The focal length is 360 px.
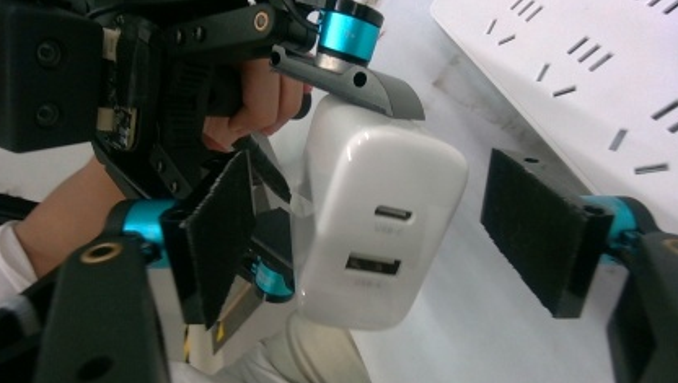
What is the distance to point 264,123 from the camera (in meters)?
0.179

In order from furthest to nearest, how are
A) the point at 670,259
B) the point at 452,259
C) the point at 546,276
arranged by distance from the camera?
the point at 452,259 → the point at 546,276 → the point at 670,259

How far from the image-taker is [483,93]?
7.77 inches

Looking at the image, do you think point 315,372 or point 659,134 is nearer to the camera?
point 659,134

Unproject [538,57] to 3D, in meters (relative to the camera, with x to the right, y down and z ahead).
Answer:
(0.083, -0.056, 0.146)

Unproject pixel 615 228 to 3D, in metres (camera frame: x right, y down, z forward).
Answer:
(0.059, 0.008, 0.075)

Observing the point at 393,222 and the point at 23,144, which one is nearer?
the point at 393,222

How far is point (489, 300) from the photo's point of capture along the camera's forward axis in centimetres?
15.7

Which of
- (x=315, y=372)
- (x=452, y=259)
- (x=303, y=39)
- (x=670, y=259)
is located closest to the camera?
(x=670, y=259)

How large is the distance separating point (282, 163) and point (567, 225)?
29.1cm

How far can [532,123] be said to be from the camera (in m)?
0.139

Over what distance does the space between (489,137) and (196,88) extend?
143 millimetres

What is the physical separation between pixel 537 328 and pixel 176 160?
0.507ft

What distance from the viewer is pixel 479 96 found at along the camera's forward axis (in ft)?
0.649

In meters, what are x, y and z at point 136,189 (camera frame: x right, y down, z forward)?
(-0.079, -0.001, 0.138)

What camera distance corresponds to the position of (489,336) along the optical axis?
0.498ft

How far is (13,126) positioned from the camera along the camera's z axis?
0.113 metres

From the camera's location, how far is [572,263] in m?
0.073

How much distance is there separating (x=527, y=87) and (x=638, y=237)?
0.308 feet

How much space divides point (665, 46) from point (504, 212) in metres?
0.080

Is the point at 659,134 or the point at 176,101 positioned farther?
the point at 176,101

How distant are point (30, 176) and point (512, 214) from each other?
99.37 inches

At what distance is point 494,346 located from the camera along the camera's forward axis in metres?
0.149
